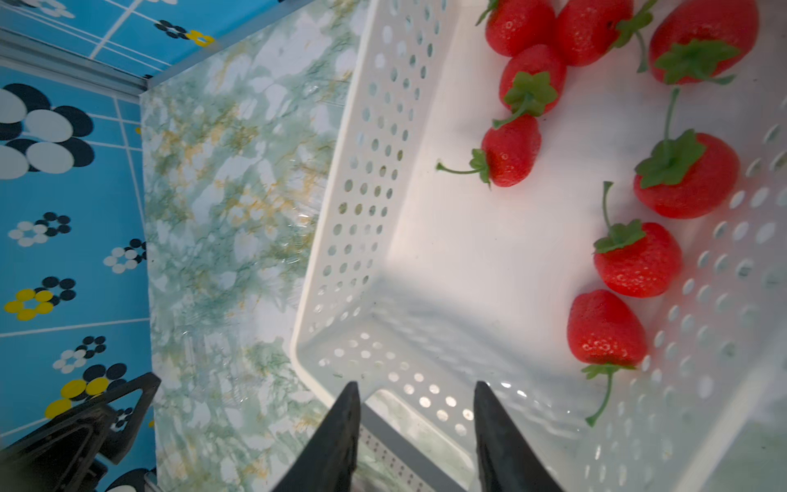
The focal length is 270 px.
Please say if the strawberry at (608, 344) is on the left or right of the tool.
right
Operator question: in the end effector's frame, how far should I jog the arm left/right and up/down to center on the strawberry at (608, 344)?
right by 4.1 inches / down by 0.9 inches
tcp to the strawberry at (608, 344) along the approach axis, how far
1.8 inches
